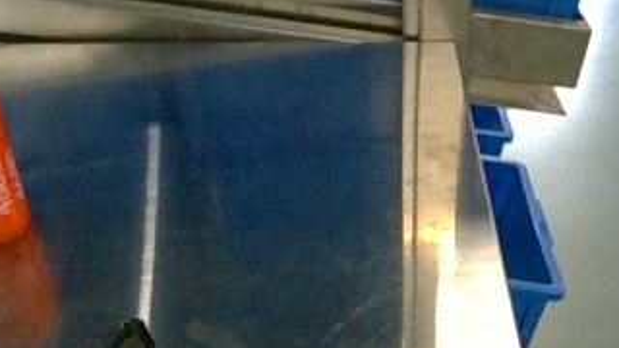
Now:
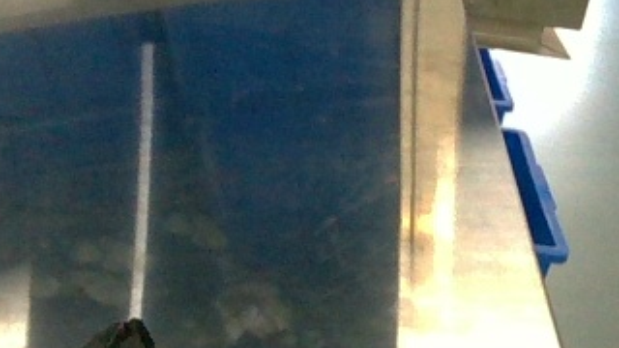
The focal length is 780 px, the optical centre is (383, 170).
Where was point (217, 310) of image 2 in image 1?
out of view
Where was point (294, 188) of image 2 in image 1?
[305, 289]
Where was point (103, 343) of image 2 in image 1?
on the gripper
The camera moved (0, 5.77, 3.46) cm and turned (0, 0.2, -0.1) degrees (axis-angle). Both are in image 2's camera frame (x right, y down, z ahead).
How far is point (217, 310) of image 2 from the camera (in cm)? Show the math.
Match in image 1: out of view, so can't triangulate
Depth by eye: about 31.9 cm
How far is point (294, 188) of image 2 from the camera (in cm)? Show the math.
Match in image 1: (305, 289)
Lens distortion: small
Without the rotation = (305, 289) rotated by (0, -0.2, 0.1) degrees = (302, 289)
Shift in y = 289 - 188 = 101 px
Pixels from centre = 289 - 170 = 119 px
Depth = (focal length * move down - pixels from centre * move ahead) / shift = (780 * 5.77 - 119 * 3.46) / 101 = (4500.6 - 411.74) / 101 = 4088.86 / 101 = 40.5 cm
